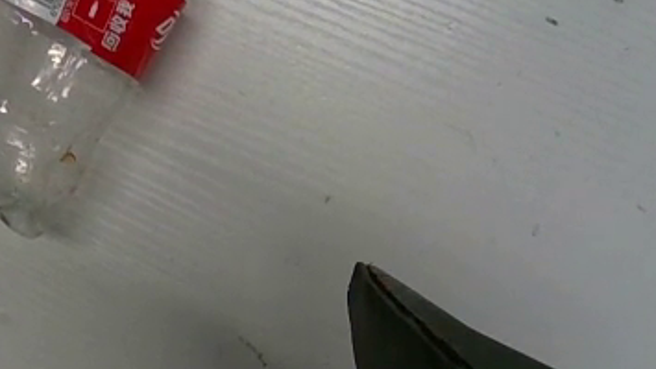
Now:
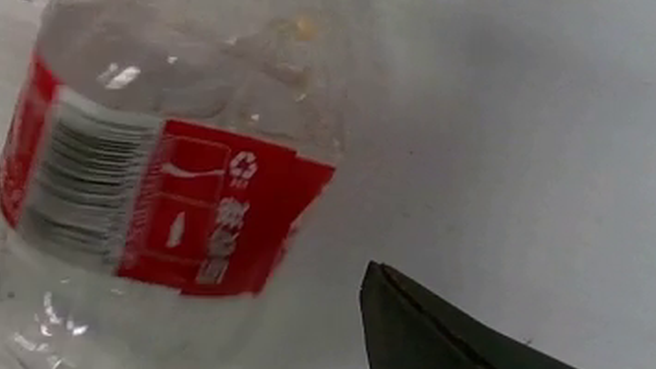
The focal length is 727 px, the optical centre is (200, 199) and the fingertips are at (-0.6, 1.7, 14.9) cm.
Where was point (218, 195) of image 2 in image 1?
out of view
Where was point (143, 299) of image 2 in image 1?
[68, 51]
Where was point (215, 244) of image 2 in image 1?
[114, 23]
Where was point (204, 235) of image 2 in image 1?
[108, 16]
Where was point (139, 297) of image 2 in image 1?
[66, 48]
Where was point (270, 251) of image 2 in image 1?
[143, 46]
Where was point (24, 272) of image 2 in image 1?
out of view
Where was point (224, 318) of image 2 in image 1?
[115, 90]
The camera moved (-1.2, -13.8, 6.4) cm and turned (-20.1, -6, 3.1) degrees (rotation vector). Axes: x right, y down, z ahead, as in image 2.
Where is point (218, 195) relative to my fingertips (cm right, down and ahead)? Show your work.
Match in image 1: out of view, so can't triangulate
Estimated depth ≈ 12.9 cm
Right of the camera = (x − centre x) × depth ÷ focal length = (218 − 200) × 12.9 ÷ 727 = 0.3 cm
Down from the camera = (y − centre y) × depth ÷ focal length = (195 − 199) × 12.9 ÷ 727 = -0.1 cm
From the fingertips = (right, down, depth) − fingertips = (0.3, -0.1, 12.9) − (-0.6, 1.7, 14.9) = (0.9, -1.8, -2.0) cm
Is that point where the fingertips would close? no
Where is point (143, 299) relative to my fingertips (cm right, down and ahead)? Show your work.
Match in image 1: (68, 51)
Lens distortion: small
Without the rotation = (68, 51) rotated by (20.1, 6, -3.1) degrees = (116, -237)
Parallax in y = -237 − 299 = -536 px
Pixels from centre = -237 − 199 = -436 px
Depth = (focal length × move down − pixels from centre × move ahead) ÷ parallax = (727 × (-13.8) − (-436) × 6.4) ÷ (-536) = (-10032.6 − (-2790.4)) ÷ (-536) = -7242.2 ÷ (-536) = 13.5 cm
Right of the camera = (x − centre x) × depth ÷ focal length = (143 − 200) × 13.5 ÷ 727 = -1.1 cm
Down from the camera = (y − centre y) × depth ÷ focal length = (299 − 199) × 13.5 ÷ 727 = 1.9 cm
From the fingertips = (right, down, depth) − fingertips = (-1.1, 1.9, 13.5) − (-0.6, 1.7, 14.9) = (-0.5, 0.2, -1.4) cm
Is that point where the fingertips would close? yes
